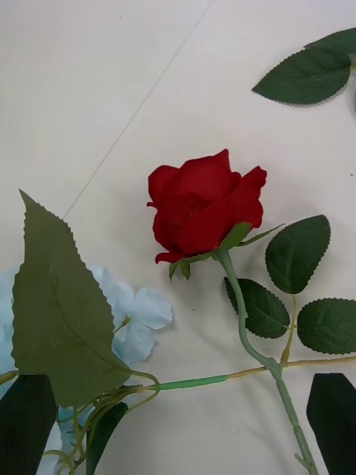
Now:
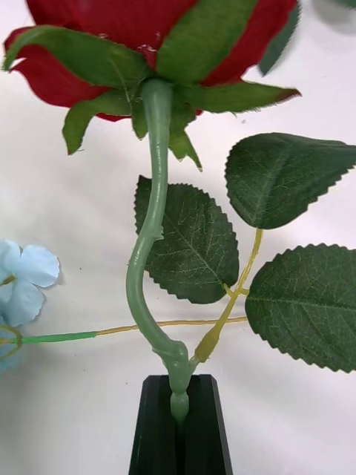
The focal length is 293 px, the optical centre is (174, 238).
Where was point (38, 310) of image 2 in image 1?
[149, 350]
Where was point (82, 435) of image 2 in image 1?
out of view
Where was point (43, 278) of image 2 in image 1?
[156, 320]
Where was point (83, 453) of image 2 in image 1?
out of view
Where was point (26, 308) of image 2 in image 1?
[139, 348]
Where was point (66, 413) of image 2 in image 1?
[174, 461]
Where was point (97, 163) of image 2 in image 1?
hidden
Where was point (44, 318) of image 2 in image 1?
[155, 360]
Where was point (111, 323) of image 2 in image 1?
[222, 368]
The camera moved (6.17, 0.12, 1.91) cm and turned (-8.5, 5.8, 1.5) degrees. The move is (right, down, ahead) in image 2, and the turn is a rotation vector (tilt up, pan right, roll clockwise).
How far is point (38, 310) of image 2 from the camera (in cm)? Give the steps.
Same point in image 1: (149, 350)
Lens distortion: small
Without the rotation = (149, 350) rotated by (8.5, -5.8, -1.5) degrees = (123, 305)
Disparity in x = 123 − 38 = 85 px
Pixels from centre = 123 − 174 = -51 px
Depth = (focal length × move right − pixels from centre × move ahead) / disparity = (293 × 6.17 − (-51) × 1.91) / 85 = (1807.81 − (-97.41)) / 85 = 1905.22 / 85 = 22.4 cm
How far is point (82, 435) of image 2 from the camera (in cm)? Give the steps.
Same point in image 1: out of view, so can't triangulate
Depth by eye ≈ 21.4 cm
